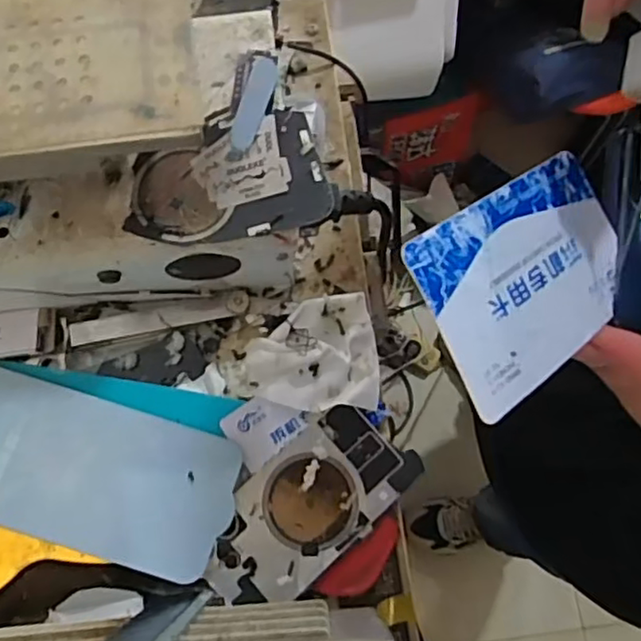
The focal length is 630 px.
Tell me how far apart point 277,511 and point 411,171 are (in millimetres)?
1165

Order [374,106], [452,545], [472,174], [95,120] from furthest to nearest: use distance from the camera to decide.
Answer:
[472,174], [452,545], [374,106], [95,120]

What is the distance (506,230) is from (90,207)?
218 millimetres

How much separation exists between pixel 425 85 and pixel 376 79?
3.61 inches

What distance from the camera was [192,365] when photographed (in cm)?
37.3

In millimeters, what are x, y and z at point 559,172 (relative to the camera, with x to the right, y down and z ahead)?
(77, -48, 203)

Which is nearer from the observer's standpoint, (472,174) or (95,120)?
(95,120)

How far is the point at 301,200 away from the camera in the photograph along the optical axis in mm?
317

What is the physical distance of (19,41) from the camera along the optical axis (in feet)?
0.910

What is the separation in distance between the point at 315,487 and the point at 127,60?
23.9 centimetres

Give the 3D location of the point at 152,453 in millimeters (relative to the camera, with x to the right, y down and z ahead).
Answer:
(-92, 73, 343)

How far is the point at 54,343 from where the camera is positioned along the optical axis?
1.200ft

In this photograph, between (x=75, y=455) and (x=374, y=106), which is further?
(x=374, y=106)

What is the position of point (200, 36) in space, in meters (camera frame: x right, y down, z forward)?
(-0.065, -0.154, 0.340)

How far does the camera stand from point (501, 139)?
59.70 inches

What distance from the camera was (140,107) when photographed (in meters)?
0.271

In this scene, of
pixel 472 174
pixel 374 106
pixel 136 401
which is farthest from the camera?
pixel 472 174

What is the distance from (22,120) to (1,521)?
7.96 inches

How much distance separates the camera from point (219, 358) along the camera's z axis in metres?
0.381

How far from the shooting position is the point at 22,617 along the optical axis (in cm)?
32.4

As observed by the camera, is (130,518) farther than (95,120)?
Yes

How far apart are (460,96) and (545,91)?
15.1 cm

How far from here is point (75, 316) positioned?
1.199ft
